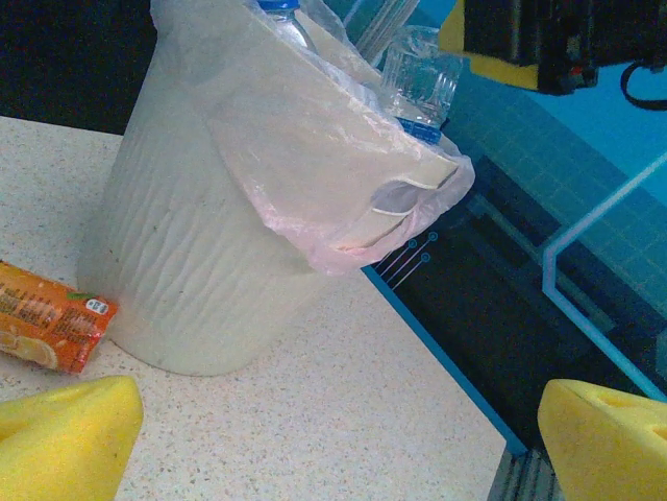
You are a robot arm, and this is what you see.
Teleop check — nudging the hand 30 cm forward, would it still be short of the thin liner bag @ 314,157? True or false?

false

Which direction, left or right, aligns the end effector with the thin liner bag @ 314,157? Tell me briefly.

Relative to the end effector, the thin liner bag @ 314,157 falls on the left.

